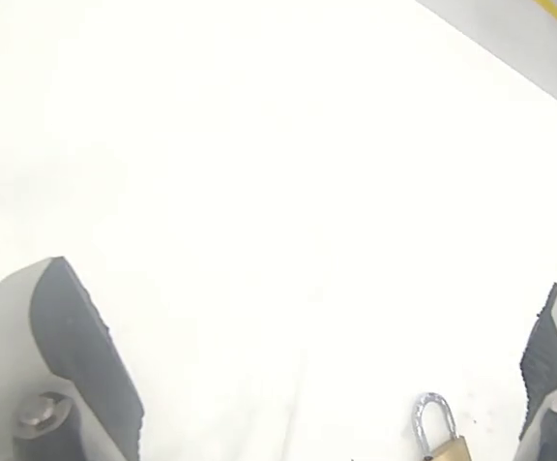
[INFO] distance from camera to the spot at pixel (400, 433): 31 centimeters.
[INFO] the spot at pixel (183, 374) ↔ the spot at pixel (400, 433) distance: 16 centimeters.
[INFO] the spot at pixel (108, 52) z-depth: 29 centimeters.
